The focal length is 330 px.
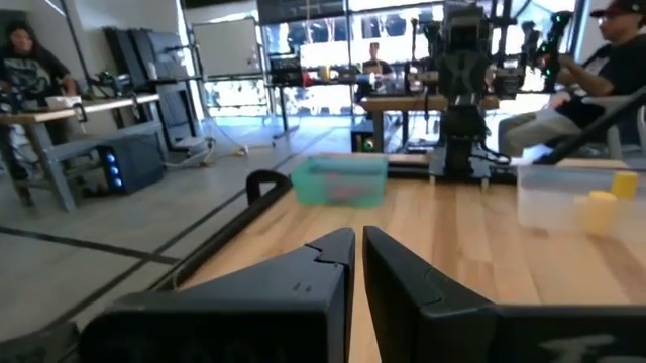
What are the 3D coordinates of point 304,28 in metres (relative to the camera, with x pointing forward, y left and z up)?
(4.503, 0.303, 2.162)

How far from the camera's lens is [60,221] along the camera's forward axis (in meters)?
2.835

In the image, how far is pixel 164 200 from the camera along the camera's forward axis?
3.106 metres

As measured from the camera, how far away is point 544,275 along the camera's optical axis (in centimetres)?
41.4

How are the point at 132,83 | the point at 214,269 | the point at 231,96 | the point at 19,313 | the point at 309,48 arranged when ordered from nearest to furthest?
the point at 214,269 < the point at 19,313 < the point at 132,83 < the point at 309,48 < the point at 231,96

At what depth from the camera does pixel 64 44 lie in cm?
379.3

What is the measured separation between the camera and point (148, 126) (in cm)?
362.6

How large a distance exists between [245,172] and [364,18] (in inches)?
101.06

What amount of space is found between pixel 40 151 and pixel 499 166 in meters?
3.656

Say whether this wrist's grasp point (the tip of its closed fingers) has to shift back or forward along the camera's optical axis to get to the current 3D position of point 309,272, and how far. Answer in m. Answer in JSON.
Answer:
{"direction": "back", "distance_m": 0.039}

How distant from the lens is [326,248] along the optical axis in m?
0.087

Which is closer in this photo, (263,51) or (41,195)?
(41,195)

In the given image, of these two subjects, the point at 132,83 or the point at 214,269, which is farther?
the point at 132,83

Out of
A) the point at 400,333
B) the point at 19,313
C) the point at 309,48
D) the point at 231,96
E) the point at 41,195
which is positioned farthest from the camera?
the point at 231,96

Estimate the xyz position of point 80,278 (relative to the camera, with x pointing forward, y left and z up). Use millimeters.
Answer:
(2002, 1523, -582)

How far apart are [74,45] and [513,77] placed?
4923 millimetres

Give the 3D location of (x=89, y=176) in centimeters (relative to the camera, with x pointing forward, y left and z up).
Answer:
(343.4, 251.3, 8.4)

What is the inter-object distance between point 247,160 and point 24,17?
2.807 m

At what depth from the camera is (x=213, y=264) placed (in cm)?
49.6

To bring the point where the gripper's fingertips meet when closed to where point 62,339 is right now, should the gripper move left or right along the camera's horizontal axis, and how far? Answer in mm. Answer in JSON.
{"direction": "left", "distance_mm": 610}

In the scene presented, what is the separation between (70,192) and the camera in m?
3.105

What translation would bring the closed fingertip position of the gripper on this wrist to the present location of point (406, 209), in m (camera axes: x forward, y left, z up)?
(0.510, -0.141, -0.027)

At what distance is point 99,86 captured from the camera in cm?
350.6

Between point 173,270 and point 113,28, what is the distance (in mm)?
4935

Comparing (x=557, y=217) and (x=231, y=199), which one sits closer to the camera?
(x=557, y=217)

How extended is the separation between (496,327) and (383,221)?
554mm

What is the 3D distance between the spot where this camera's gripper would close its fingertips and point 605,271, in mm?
469
